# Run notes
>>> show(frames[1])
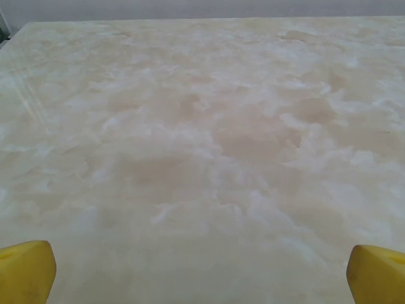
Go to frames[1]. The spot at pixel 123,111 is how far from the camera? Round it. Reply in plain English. The picture puts the spot at pixel 123,111 at a depth of 0.27 metres.
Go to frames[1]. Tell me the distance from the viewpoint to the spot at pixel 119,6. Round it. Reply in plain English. The spot at pixel 119,6 sits 0.41 metres from the camera.
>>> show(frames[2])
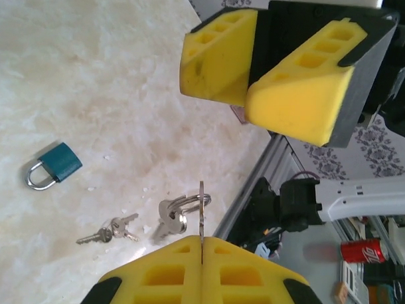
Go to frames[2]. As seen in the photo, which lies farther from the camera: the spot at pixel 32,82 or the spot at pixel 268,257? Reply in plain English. Of the spot at pixel 32,82 and the spot at pixel 268,257, the more remote from the camera is the spot at pixel 268,257.
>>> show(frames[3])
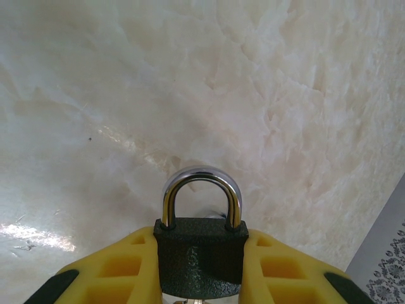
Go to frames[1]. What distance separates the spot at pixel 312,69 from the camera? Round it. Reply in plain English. The camera sees the spot at pixel 312,69 at a depth of 0.31 metres.
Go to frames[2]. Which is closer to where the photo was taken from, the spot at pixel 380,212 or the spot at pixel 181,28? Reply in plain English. Between the spot at pixel 380,212 and the spot at pixel 181,28, the one that comes first in depth is the spot at pixel 380,212.
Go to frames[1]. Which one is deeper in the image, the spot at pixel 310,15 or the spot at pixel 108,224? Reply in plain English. Of the spot at pixel 108,224 and the spot at pixel 310,15, the more distant from the viewpoint is the spot at pixel 310,15.
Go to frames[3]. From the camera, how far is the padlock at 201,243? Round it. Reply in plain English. The picture puts the padlock at 201,243 at a depth of 0.08 metres.
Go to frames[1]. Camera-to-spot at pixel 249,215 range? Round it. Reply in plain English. The spot at pixel 249,215 has a depth from the camera of 0.19 metres.
